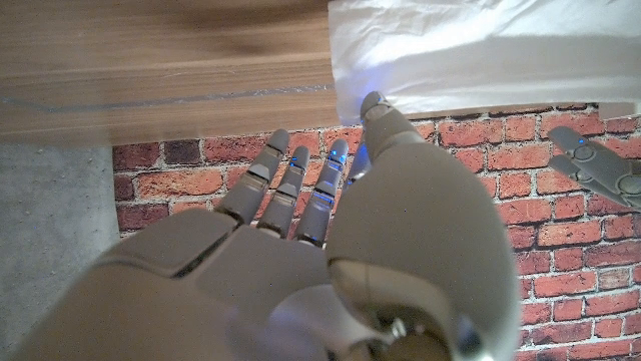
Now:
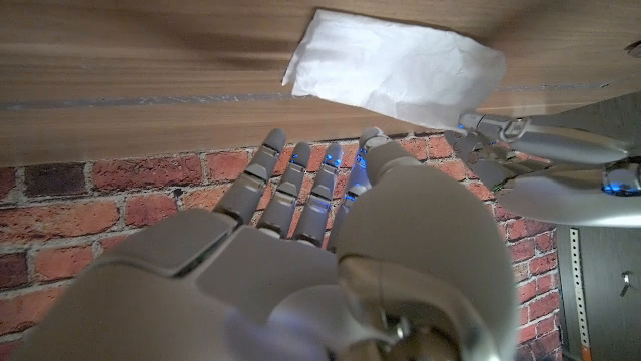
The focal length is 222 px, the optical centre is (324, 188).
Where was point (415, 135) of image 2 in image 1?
[489, 116]
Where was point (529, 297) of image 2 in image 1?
[627, 308]
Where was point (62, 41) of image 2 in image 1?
[227, 57]
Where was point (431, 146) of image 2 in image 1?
[508, 128]
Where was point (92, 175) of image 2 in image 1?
[204, 150]
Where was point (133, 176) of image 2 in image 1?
[231, 151]
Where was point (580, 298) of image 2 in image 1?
out of view
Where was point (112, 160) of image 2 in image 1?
[217, 138]
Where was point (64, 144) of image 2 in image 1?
[194, 126]
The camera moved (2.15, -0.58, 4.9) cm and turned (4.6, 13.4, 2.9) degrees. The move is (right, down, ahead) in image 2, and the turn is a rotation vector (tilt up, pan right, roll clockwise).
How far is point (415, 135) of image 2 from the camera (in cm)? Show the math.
Match in image 1: (489, 116)
Lens distortion: small
Corrected for the turn = (489, 116) rotated by (-4.6, -13.4, -2.9) degrees = (414, 137)
Disparity in y = 137 − 135 = 2 px, too small to triangulate
Depth by eye ≈ 63.5 cm
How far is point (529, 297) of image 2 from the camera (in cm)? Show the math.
Match in image 1: (627, 308)
Lens distortion: small, but non-square pixels can throw off triangulation
Depth by eye ≈ 77.6 cm
